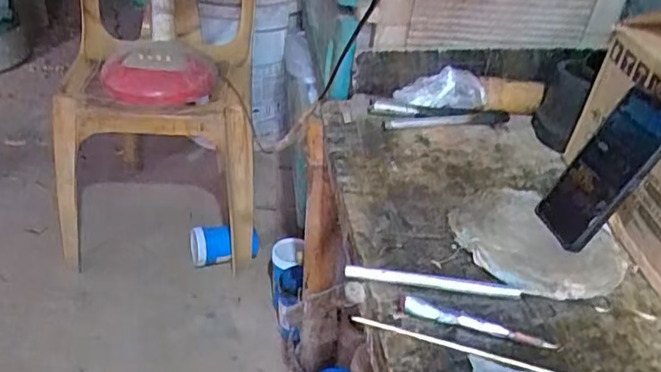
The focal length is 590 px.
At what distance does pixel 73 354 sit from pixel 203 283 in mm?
299

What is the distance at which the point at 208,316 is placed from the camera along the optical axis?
1199 millimetres

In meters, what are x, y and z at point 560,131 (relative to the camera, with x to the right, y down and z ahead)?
(0.297, -0.070, 0.793)

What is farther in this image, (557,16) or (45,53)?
(45,53)

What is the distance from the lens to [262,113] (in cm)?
169.6

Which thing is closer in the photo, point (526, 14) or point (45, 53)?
point (526, 14)

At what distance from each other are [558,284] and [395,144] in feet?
0.920

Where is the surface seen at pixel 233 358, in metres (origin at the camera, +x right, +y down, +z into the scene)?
(-0.189, 0.337, 1.137)

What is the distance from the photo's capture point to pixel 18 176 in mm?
1503

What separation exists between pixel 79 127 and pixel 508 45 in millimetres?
745

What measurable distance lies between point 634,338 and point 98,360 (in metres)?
0.907

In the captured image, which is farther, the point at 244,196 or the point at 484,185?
the point at 244,196

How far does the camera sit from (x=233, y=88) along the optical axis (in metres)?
1.139

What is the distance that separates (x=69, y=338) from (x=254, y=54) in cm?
87.7

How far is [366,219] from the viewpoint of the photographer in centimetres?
65.1

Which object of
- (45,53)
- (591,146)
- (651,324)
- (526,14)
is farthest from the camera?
(45,53)

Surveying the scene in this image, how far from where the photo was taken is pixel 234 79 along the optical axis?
1162 mm

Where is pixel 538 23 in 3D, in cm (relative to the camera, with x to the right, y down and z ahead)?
(30.7, -24.1, 90.9)

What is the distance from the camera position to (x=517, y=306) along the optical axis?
557 mm

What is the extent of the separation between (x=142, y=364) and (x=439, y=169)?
0.694 m

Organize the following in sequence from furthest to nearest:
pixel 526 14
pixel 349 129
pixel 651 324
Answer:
pixel 526 14
pixel 349 129
pixel 651 324

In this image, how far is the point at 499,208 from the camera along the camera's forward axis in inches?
26.51

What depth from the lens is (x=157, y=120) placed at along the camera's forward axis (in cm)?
107.0
